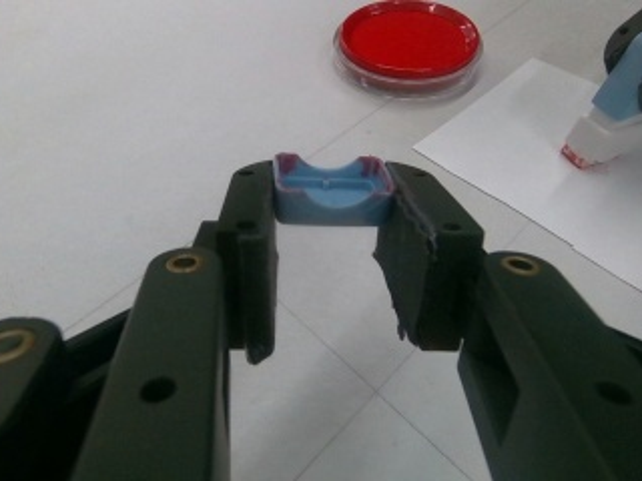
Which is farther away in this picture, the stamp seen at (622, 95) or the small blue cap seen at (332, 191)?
The stamp.
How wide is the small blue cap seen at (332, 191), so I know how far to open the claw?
1.1 cm.
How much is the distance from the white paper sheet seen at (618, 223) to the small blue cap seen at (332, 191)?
15.2 cm.
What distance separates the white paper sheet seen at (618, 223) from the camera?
17.5 cm.
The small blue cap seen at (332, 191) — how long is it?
2.3 cm.
